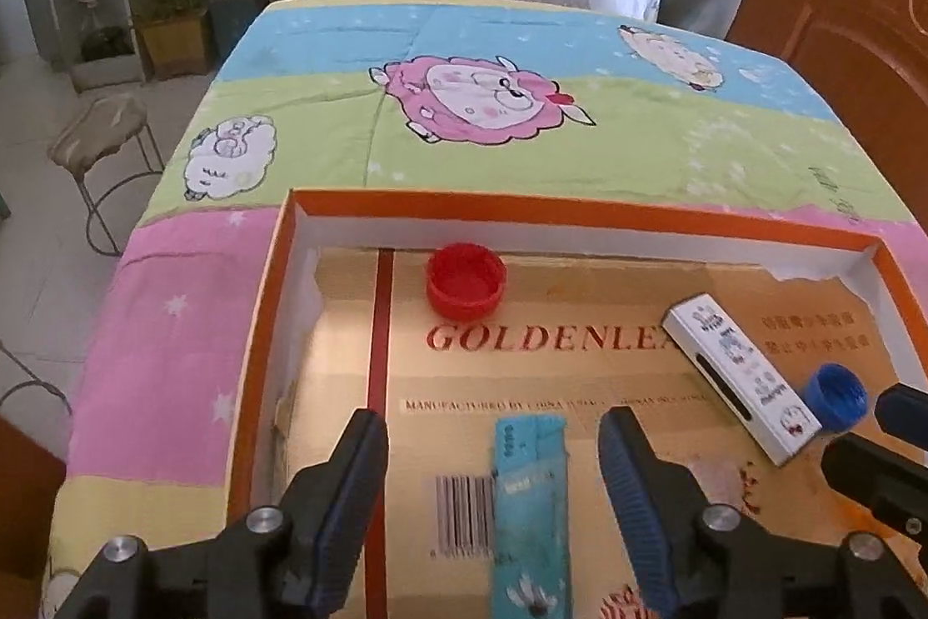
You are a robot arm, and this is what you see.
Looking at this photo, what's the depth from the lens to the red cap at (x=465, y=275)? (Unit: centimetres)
about 20.1 cm

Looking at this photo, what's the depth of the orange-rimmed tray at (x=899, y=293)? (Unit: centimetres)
about 21.4 cm

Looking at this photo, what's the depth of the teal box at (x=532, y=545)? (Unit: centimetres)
about 13.3 cm

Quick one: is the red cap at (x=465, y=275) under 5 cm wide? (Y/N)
Y

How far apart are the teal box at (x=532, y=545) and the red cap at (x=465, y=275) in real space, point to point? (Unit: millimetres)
about 106 mm

